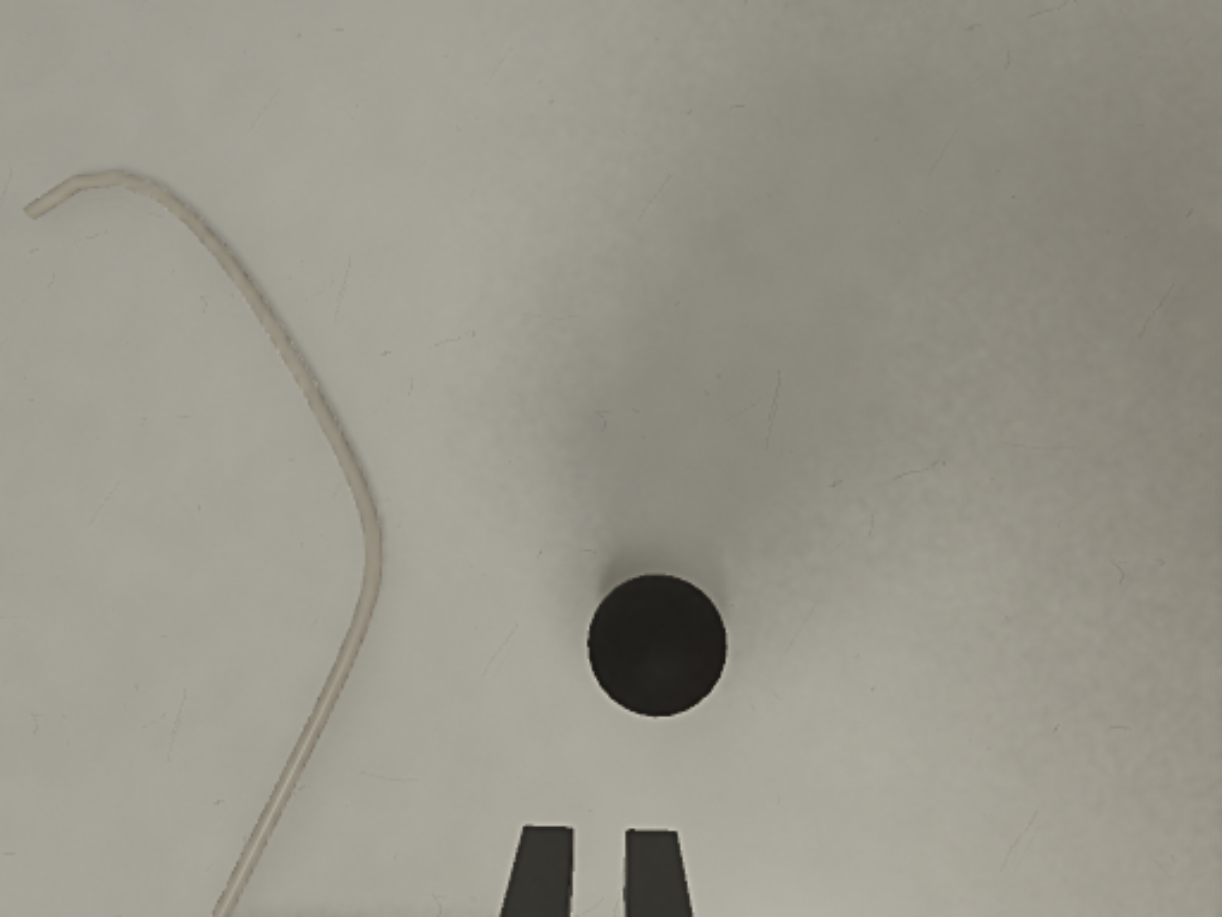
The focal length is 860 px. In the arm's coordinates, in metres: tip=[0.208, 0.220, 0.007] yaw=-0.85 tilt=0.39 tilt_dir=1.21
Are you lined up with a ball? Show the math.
Ball: at (657, 645)
Where the gripper would land: (663, 774)
Error right in the picture ~ 0.002 m
Error up in the picture ~ 0.039 m
Picture right, in the arm's axes = (cos(yaw), sin(yaw)) = (cos(-0.85), sin(-0.85)) = (0.660, -0.751)
Picture up, in the arm's axes = (-sin(yaw), cos(yaw)) = (0.751, 0.660)
Move = error right * picture right + error up * picture up = 0.002 * (0.660, -0.751) + 0.039 * (0.751, 0.660) = (0.031, 0.024) m
Target = tip + move = (0.208, 0.220) + (0.031, 0.024) = (0.239, 0.244) m
Distance to move = sqrt(0.031**2 + 0.024**2) = 0.039 m
Lined up (within 0.02 m)? 0.039 >= 0.02, so no
